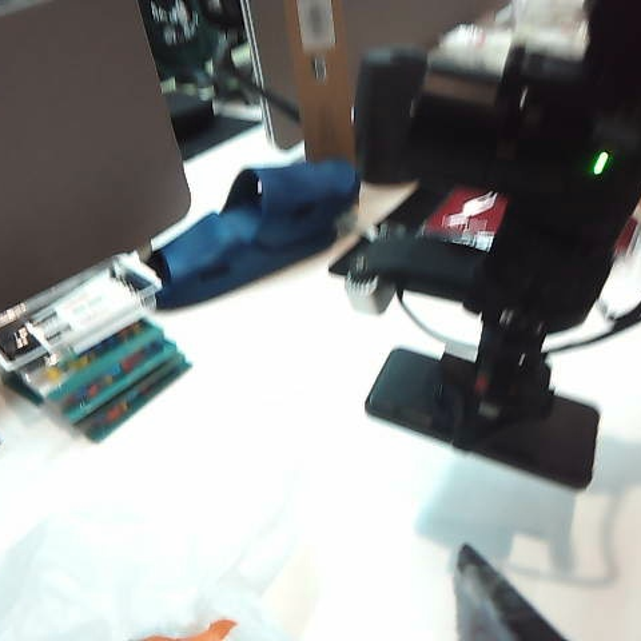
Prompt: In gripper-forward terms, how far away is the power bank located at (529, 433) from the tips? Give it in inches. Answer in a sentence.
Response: For the fingertips to be even with the power bank located at (529, 433), the arm must advance 9.0 in.

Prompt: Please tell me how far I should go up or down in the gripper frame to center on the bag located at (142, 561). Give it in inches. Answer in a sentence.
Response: In the gripper frame, the vertical correction needed to align with the bag located at (142, 561) is 11.6 in down.

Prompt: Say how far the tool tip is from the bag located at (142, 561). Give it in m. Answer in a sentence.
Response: The distance separating the bag located at (142, 561) from the fingertips is 0.394 m.

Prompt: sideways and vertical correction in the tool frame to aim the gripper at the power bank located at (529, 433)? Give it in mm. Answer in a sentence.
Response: To center the power bank located at (529, 433) on the tool axis, the gripper moves 163 mm right and 159 mm down.

